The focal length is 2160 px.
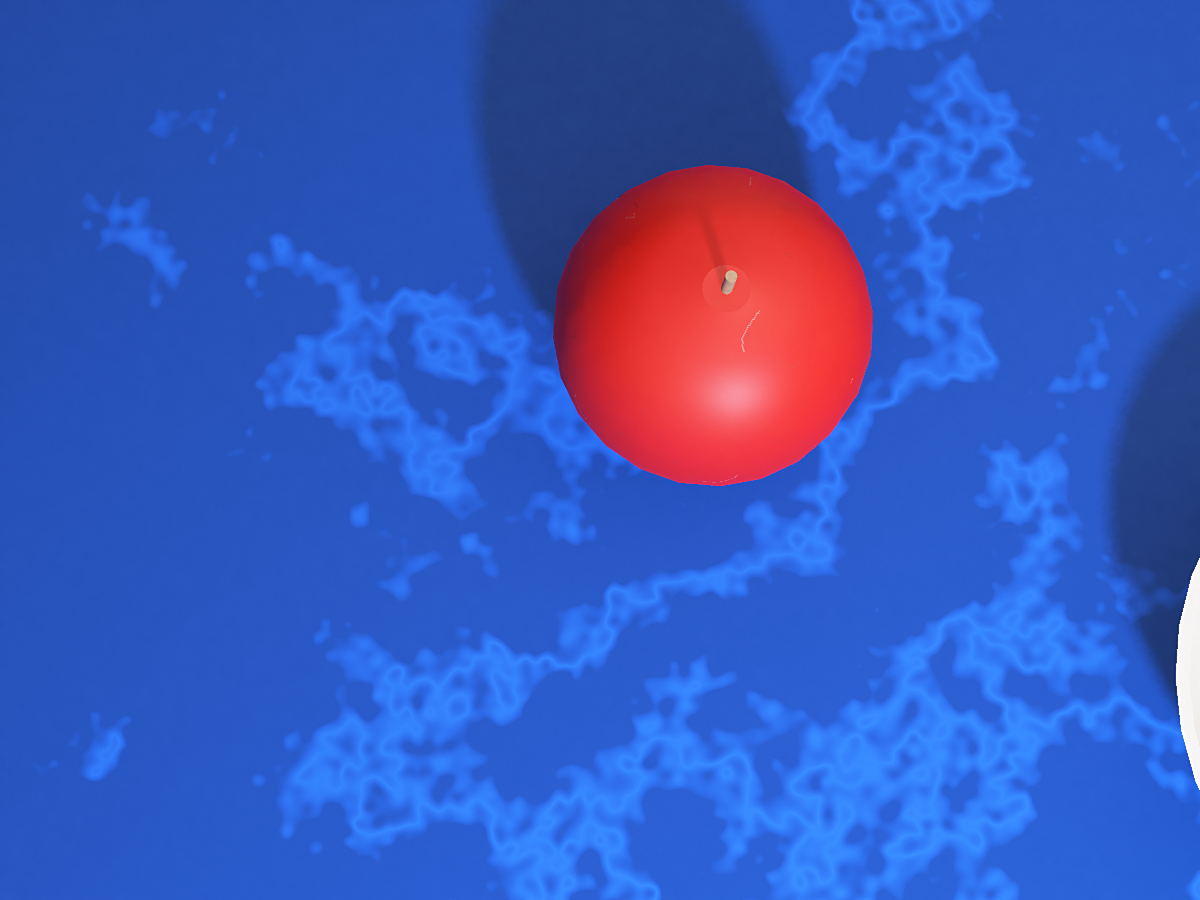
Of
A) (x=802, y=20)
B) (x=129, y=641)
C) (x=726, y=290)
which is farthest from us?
(x=802, y=20)

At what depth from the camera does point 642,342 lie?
467 mm

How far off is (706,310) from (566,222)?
3.26 inches

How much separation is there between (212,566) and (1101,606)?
0.702 feet

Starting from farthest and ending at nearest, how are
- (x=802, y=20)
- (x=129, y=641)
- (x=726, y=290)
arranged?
(x=802, y=20)
(x=129, y=641)
(x=726, y=290)

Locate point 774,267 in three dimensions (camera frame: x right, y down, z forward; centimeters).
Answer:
(3.8, -3.9, 46.7)

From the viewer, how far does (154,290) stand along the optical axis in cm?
52.8

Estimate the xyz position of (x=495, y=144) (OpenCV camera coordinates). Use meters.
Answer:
(-0.026, -0.076, 0.538)

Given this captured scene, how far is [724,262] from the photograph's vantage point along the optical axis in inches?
18.32

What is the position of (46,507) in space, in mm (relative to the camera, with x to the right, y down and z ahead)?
(-132, 14, 517)

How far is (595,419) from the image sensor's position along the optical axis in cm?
48.6

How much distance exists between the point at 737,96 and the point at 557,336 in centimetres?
9.4

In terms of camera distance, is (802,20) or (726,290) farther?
(802,20)

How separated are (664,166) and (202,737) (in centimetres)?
17.9

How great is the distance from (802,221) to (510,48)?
10.8 cm

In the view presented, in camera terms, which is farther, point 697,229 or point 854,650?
point 854,650

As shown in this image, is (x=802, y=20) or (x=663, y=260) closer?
(x=663, y=260)

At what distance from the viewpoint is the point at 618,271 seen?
47.1cm

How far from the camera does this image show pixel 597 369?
1.558 feet

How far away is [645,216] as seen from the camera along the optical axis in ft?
1.557

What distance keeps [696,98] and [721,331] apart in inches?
3.99

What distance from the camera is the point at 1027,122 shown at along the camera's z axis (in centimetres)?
54.5

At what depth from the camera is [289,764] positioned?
509 millimetres
